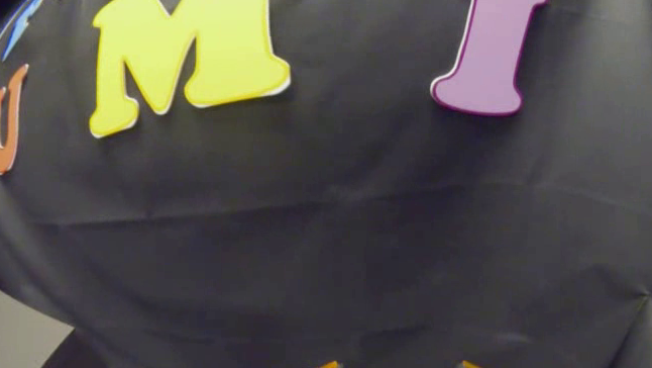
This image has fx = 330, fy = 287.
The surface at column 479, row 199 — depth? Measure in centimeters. Maybe 45.6cm.
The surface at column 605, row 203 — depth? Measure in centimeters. Maybe 36.5cm.
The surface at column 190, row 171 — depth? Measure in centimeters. Maybe 46.9cm.
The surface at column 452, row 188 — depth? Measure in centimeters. Maybe 45.7cm.
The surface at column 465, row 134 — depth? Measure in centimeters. Maybe 43.0cm.
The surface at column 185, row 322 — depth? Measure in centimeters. Maybe 58.9cm.
